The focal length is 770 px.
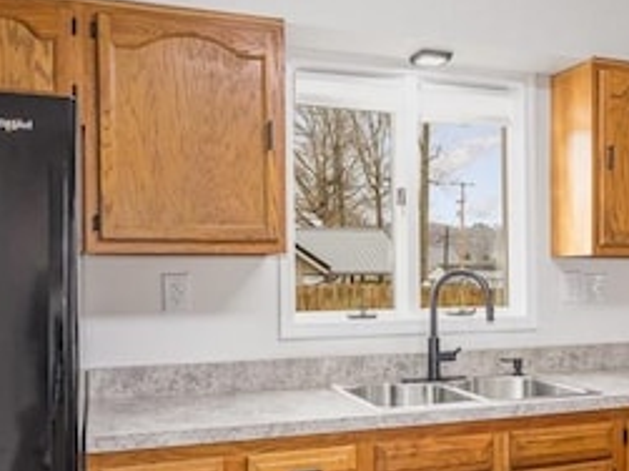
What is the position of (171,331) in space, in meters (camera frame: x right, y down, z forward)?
(-0.48, 0.34, 2.71)

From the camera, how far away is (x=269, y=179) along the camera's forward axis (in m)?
2.51

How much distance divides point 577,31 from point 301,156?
3.90 feet

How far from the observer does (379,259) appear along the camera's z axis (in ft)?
10.2

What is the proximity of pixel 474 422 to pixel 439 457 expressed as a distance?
0.16 meters

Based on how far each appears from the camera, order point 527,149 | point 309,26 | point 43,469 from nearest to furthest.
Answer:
point 43,469 → point 309,26 → point 527,149

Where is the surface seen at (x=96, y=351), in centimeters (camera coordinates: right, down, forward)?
(-71, 40, 263)

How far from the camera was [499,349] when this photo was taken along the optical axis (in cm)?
306

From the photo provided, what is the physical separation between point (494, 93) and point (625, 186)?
2.25 ft

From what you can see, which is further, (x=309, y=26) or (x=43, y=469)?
(x=309, y=26)

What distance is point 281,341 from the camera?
9.31 feet

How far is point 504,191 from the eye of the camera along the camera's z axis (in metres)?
3.26

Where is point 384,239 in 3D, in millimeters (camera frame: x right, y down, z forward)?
(299, 21, 3122)

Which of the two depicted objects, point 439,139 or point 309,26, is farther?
point 439,139

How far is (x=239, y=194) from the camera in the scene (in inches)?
97.6

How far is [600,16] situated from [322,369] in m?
1.77

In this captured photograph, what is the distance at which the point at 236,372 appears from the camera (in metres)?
2.74

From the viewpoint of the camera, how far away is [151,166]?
7.91 ft

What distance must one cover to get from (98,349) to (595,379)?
1840mm

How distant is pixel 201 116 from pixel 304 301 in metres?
0.85

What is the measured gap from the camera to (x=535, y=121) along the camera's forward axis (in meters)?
3.20

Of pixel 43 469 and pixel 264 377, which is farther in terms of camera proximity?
pixel 264 377

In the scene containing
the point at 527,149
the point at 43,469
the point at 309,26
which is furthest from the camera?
the point at 527,149
